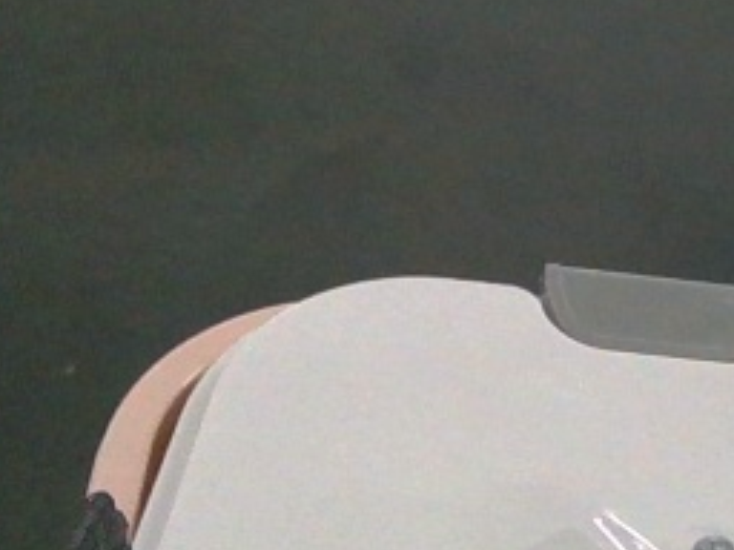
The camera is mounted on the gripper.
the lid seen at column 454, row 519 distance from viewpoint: 26.2 cm
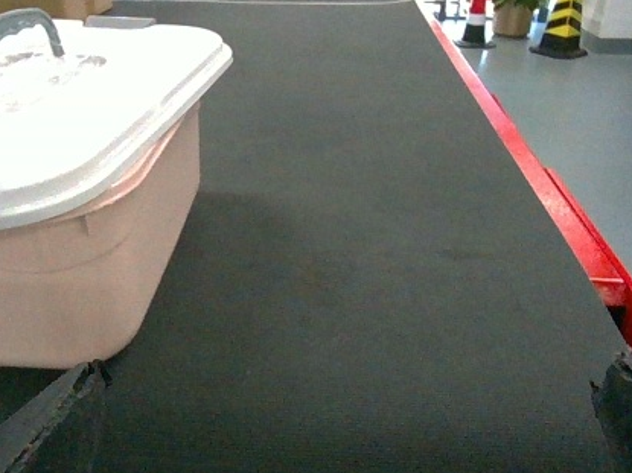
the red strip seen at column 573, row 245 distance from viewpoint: 57.3 cm
